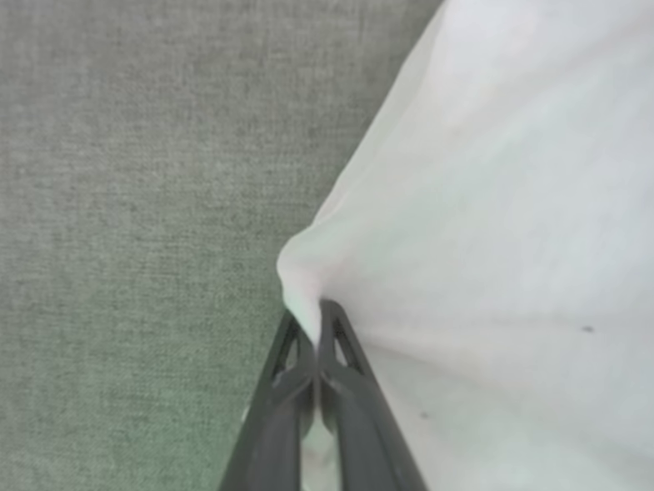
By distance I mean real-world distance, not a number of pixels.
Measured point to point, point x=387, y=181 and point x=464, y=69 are 0.028 metres apart.
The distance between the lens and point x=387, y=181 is 0.089 metres.
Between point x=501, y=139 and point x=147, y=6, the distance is 0.091 metres.
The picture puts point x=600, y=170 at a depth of 0.090 metres.
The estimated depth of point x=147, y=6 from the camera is 0.101 metres.
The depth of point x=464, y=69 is 0.087 metres.
